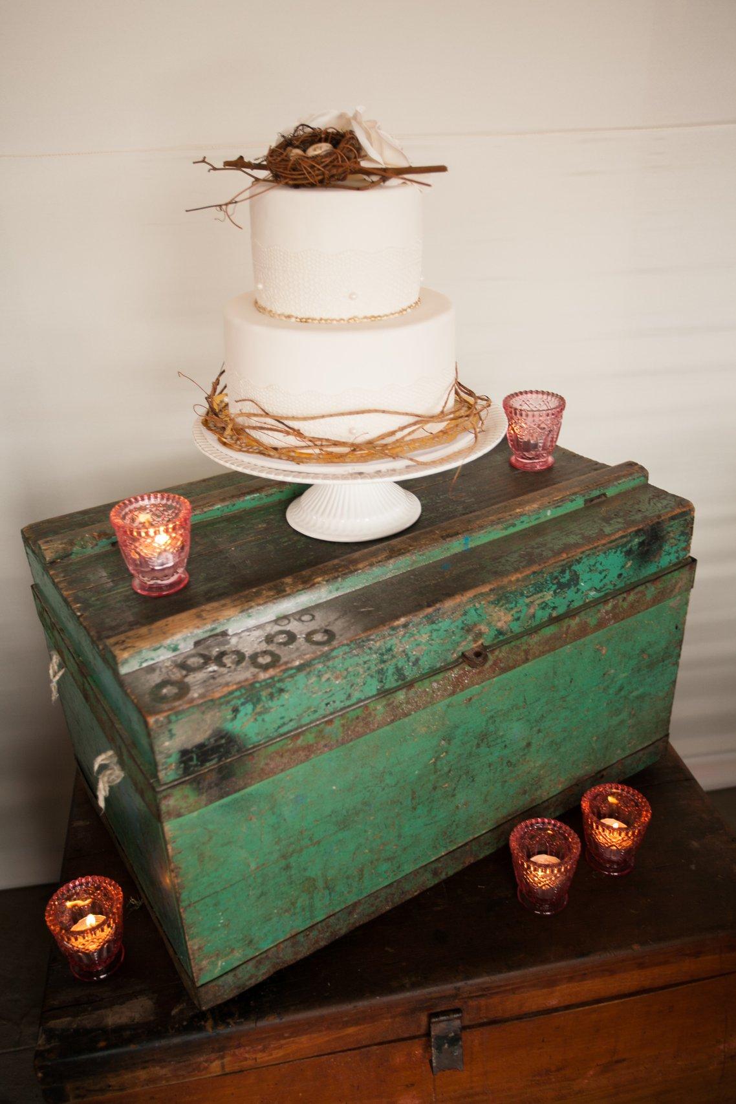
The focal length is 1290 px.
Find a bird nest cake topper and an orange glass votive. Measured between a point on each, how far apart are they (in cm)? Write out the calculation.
Bird nest cake topper: at (323, 160), depth ~ 103.1 cm
Orange glass votive: at (88, 925), depth ~ 115.8 cm
Offset in the image plane ~ 68.4 cm
Depth offset = 115.8 - 103.1 = 12.7 cm
Distance = sqrt(offset in the image plane**2 + depth offset**2) = sqrt(68.4**2 + 12.7**2) = 69.6 cm
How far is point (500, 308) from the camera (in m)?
1.551
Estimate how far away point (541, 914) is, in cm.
118.0
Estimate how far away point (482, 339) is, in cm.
156.5
